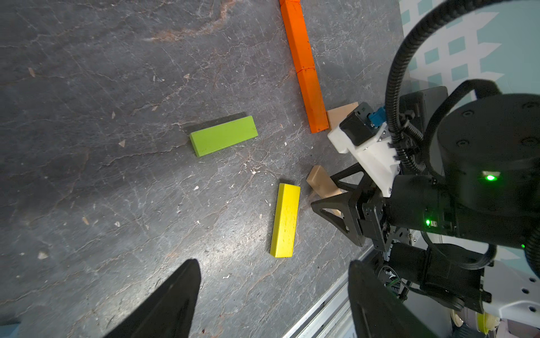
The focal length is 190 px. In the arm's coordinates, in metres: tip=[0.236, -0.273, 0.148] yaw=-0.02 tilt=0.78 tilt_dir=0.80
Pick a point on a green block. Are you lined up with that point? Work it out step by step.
Green block: at (220, 136)
Spot straight below the gripper: (203, 221)
Gap right in the picture ≈ 0.012 m
Gap up in the picture ≈ 0.086 m
Picture right, in the arm's axes = (cos(yaw), sin(yaw)) = (cos(-0.02), sin(-0.02)) = (1.000, -0.020)
Picture up, in the arm's axes = (-sin(yaw), cos(yaw)) = (0.020, 1.000)
Move = gap right * picture right + gap up * picture up = 0.012 * (1.000, -0.020) + 0.086 * (0.020, 1.000) = (0.014, 0.086) m
Goal = tip + move = (0.236, -0.273) + (0.014, 0.086) = (0.250, -0.187) m
Length of the move = sqrt(0.014^2 + 0.086^2) = 0.087 m
Lined up (within 0.02 m)? 0.087 >= 0.02, so no
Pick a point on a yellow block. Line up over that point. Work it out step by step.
Yellow block: at (285, 217)
Spot straight below the gripper: (203, 221)
Gap right in the picture ≈ 0.102 m
Gap up in the picture ≈ -0.005 m (measured in the arm's xy plane; from this camera angle, the point appears above the landing spot)
Picture right, in the arm's axes = (cos(yaw), sin(yaw)) = (cos(-0.02), sin(-0.02)) = (1.000, -0.020)
Picture up, in the arm's axes = (-sin(yaw), cos(yaw)) = (0.020, 1.000)
Move = gap right * picture right + gap up * picture up = 0.102 * (1.000, -0.020) + (-0.005) * (0.020, 1.000) = (0.102, -0.007) m
Goal = tip + move = (0.236, -0.273) + (0.102, -0.007) = (0.338, -0.280) m
Length of the move = sqrt(0.102^2 + (-0.007)^2) = 0.102 m
Lined up to begin with (within 0.02 m)? 0.102 >= 0.02, so no
